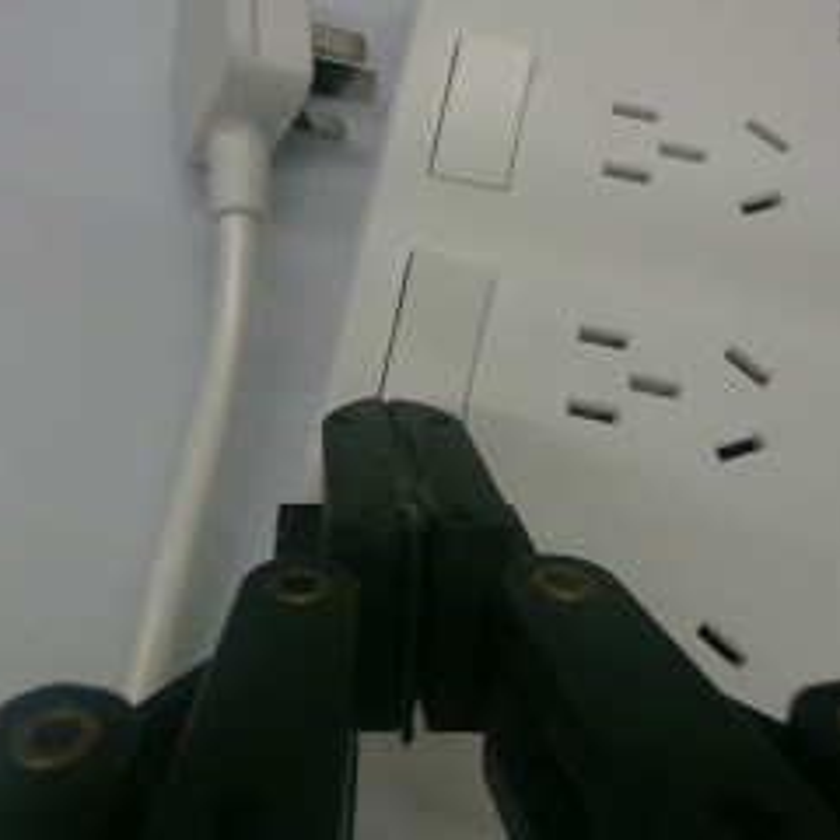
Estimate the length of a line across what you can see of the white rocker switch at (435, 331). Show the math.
Real size ≈ 1.4 cm
Edges: (397, 323), (479, 342)
Size in pixels = √((479 − 397)² + (342 − 323)²) = 84 px
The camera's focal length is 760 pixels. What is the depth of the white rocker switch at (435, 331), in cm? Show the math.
Depth = focal length × real size / size in pixels = 760 × 1.4 / 84 = 12.7 cm
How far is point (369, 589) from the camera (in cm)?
7.5
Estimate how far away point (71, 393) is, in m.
0.148
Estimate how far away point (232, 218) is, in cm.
13.6
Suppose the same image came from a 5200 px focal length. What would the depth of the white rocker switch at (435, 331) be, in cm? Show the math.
Depth = focal length × real size / size in pixels = 5200 × 1.4 / 84 = 86.7 cm
